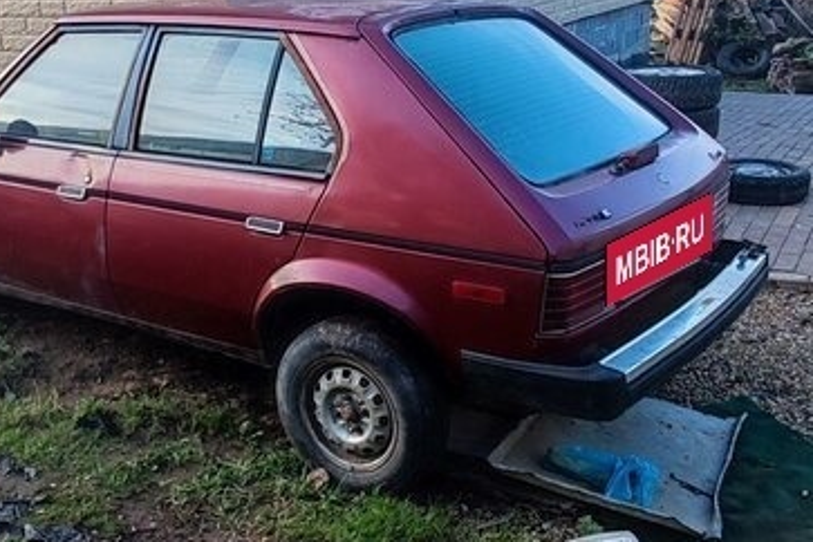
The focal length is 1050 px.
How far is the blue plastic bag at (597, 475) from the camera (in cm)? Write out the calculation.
Edges: (544, 458), (661, 486)
Real size ≈ 37.0 cm
Size in the image = √((661 − 544)² + (486 − 458)²) = 120 px
Depth = focal length × real size ÷ size in the image = 1050 × 37.0 ÷ 120 = 323.8 cm
